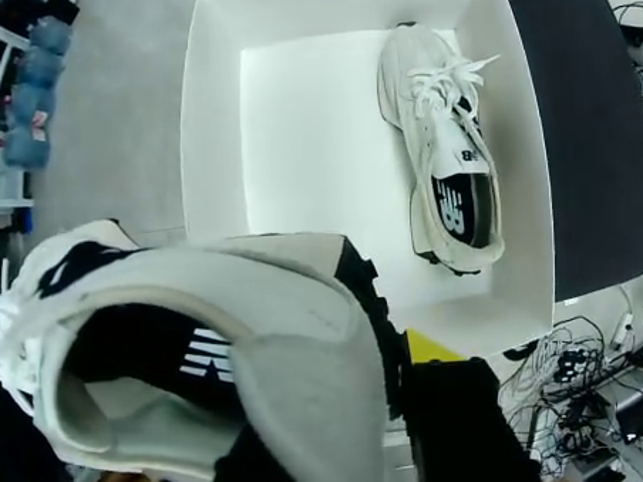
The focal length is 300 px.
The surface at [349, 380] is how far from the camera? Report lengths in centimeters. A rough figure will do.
Approx. 7 centimeters
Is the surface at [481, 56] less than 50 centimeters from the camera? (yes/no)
Yes
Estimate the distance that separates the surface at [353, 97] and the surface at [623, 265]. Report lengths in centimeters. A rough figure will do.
Approx. 51 centimeters
